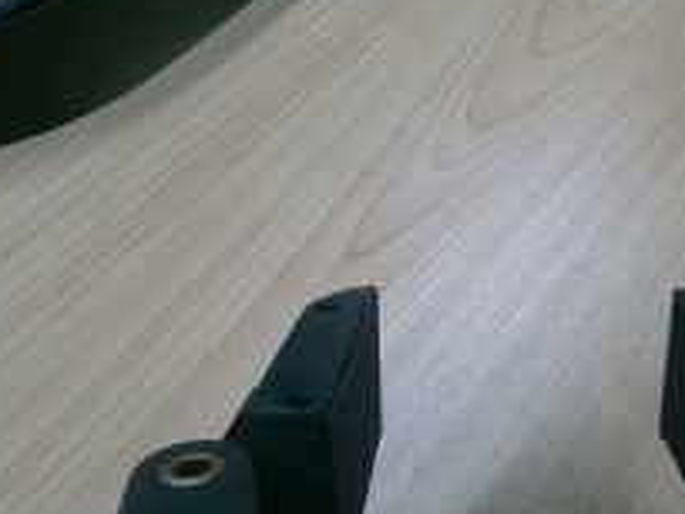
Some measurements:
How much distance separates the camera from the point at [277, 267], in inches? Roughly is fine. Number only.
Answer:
7
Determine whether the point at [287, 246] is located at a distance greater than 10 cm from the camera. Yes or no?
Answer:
yes
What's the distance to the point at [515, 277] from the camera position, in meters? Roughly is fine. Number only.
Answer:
0.15
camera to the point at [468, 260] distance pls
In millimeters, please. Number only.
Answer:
153
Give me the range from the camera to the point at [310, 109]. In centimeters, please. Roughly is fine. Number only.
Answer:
20
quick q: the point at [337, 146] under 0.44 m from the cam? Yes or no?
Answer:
yes
